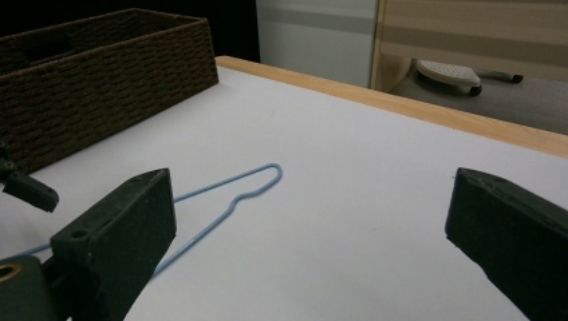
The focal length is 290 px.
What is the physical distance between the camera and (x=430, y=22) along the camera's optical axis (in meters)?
1.23

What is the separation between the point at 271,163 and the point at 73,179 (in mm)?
258

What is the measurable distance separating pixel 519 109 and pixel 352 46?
0.91 metres

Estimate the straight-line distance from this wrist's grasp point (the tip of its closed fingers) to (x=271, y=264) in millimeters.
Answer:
170

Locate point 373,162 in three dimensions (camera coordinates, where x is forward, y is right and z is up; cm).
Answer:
(35.4, 10.9, -0.3)

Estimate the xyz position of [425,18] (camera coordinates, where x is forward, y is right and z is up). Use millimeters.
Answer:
(1234, 605, 608)

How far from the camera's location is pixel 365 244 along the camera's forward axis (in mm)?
266

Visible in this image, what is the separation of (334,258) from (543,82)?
2111 millimetres

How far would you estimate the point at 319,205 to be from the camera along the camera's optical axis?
1.007 ft

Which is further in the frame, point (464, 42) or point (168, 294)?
point (464, 42)

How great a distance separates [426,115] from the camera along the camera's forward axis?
450 mm

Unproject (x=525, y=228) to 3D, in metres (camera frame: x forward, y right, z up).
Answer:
(0.068, 0.057, -0.016)

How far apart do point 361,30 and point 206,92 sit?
112.9 cm

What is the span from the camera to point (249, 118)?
0.46 m

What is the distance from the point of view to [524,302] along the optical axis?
0.07 m

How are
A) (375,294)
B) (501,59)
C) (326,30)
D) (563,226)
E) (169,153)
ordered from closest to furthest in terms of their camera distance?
(563,226) → (375,294) → (169,153) → (501,59) → (326,30)

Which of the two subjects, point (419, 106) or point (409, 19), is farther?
point (409, 19)

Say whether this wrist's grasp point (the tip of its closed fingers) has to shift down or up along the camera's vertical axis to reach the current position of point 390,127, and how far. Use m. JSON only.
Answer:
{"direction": "up", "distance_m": 0.052}

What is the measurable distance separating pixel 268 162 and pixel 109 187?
0.651ft

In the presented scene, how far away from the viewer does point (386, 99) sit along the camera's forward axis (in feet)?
1.65

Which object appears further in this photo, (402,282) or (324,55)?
(324,55)

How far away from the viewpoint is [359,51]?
1.47 metres

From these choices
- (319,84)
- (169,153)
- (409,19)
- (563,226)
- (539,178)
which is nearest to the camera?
(563,226)

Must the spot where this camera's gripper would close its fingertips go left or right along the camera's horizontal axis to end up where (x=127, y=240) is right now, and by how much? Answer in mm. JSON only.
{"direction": "left", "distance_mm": 46}

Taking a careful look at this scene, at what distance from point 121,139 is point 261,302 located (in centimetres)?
34.4

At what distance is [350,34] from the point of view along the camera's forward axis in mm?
1458

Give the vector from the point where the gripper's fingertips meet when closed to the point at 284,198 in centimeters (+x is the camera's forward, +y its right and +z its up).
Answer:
(20.7, -0.8, -3.5)
